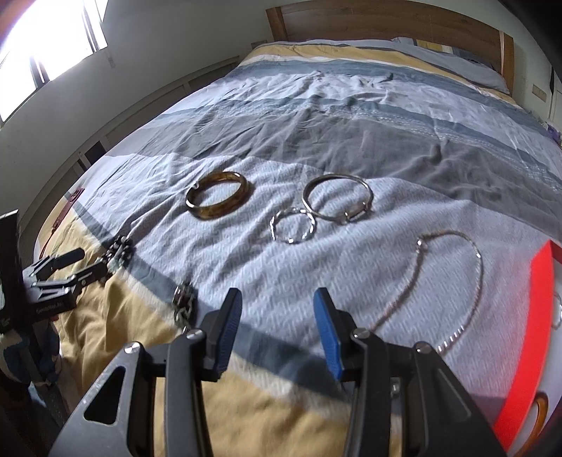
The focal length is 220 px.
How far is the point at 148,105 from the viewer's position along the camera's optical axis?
3.485 feet

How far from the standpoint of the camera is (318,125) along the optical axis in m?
0.296

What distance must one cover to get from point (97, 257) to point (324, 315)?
30.5 centimetres

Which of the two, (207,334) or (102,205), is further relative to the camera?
(102,205)

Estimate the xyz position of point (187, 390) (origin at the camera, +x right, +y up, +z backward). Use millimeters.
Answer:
(-27, -46, -48)

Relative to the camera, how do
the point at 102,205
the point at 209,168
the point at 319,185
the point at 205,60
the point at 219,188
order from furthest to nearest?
the point at 205,60 → the point at 102,205 → the point at 209,168 → the point at 219,188 → the point at 319,185

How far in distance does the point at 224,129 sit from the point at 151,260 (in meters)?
0.286

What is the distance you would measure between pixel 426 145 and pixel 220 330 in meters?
0.327

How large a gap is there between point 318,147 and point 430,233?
17.3cm

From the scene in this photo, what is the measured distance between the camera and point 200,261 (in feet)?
0.610

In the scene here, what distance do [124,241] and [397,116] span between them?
1.549 feet

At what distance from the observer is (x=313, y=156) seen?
9.84 inches

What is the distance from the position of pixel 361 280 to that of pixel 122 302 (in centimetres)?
22.7

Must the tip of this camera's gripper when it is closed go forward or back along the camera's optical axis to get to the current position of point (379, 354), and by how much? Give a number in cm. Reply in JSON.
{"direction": "back", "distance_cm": 6.6}

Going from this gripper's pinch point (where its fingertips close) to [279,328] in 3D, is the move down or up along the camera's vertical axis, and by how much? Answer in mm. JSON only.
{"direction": "down", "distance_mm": 25}

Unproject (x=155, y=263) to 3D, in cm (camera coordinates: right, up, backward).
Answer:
(-12.8, -2.8, -19.9)

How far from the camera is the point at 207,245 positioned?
0.637 ft

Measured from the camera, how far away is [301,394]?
10.6 cm

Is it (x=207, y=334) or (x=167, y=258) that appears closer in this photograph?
(x=207, y=334)

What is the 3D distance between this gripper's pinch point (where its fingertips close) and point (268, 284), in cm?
3.0

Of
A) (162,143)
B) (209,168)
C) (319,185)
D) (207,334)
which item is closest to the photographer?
(207,334)

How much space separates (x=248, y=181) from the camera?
0.241m

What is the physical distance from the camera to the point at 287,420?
9.6 cm

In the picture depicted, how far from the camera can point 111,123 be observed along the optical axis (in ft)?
2.931

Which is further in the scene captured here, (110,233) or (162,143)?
(162,143)

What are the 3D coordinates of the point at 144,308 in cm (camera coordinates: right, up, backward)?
(-12.5, -6.7, -16.7)

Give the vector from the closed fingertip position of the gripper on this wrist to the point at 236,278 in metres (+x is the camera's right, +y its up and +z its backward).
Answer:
(-0.034, 0.003, -0.037)
